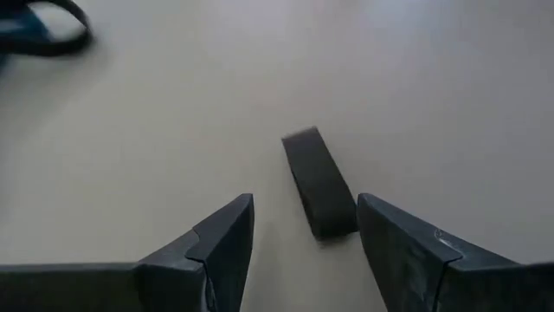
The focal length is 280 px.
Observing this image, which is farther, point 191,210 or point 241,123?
point 241,123

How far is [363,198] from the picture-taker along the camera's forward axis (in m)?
0.10

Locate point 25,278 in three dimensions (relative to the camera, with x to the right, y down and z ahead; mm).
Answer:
(-32, 15, 35)

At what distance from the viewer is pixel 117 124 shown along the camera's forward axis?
0.16m

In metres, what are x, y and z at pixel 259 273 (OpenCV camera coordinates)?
(-0.009, 0.049, 0.119)

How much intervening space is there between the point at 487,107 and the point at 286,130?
124 millimetres

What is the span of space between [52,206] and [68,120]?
0.06 meters

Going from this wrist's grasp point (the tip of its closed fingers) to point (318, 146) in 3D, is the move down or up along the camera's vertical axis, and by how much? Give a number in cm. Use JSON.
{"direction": "up", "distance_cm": 2.5}

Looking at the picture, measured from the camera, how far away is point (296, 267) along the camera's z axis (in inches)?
4.72

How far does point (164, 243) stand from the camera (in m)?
0.12

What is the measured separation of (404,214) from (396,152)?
0.243ft

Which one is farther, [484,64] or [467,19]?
[467,19]

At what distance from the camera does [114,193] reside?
0.453 ft

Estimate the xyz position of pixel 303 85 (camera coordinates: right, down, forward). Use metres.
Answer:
(0.015, -0.046, 0.178)

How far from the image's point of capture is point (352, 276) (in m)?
0.12

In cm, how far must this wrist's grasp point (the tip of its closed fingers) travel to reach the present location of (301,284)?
3.4

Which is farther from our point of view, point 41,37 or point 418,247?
point 41,37

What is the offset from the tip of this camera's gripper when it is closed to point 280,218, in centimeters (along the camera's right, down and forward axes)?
(-1.0, 0.9, 2.2)

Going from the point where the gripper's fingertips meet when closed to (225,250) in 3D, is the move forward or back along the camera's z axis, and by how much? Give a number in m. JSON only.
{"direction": "back", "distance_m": 0.040}

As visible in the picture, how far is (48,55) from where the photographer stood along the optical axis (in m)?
0.19

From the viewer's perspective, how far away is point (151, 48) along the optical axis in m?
0.20

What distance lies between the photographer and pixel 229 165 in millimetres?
146

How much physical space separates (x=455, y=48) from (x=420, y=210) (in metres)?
0.14

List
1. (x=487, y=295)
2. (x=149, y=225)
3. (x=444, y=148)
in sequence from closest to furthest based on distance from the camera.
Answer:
(x=487, y=295)
(x=149, y=225)
(x=444, y=148)

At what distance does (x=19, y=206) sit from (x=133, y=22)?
6.00 inches

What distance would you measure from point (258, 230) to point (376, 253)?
57 millimetres

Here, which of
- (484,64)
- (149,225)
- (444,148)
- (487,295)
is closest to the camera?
(487,295)
